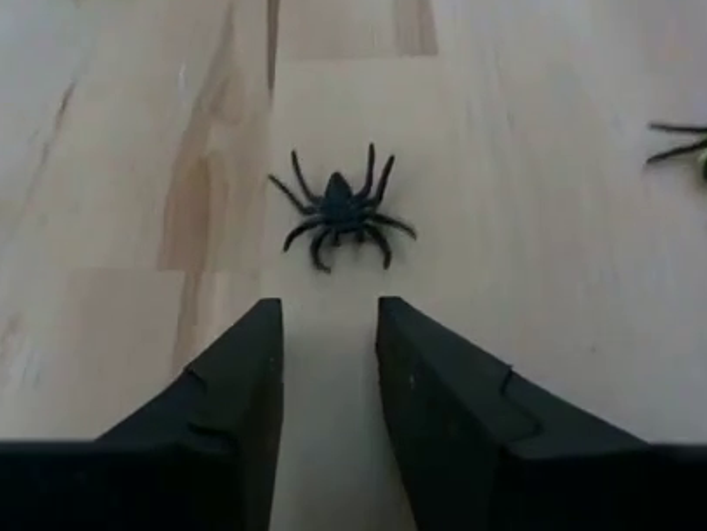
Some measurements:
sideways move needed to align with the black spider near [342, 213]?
3 mm to the right
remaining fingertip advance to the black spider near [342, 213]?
21 mm
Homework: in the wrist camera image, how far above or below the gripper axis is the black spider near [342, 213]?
16 mm up
